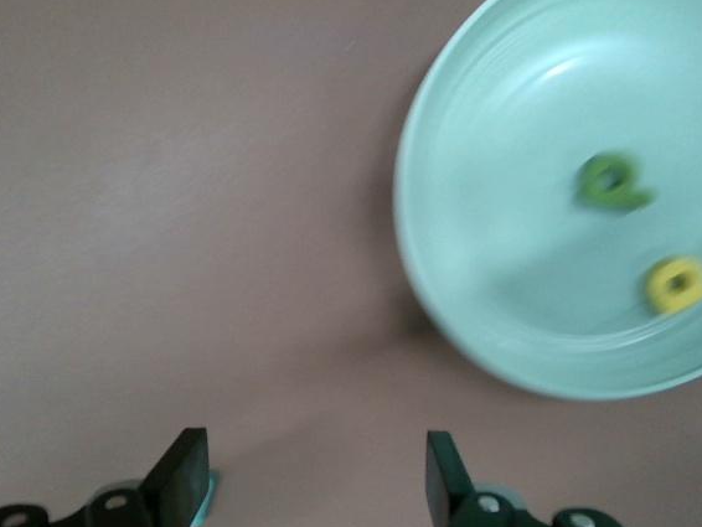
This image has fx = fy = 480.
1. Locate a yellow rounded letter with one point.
(675, 284)
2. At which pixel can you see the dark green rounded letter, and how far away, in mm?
(614, 182), 228mm
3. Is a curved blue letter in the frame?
No.
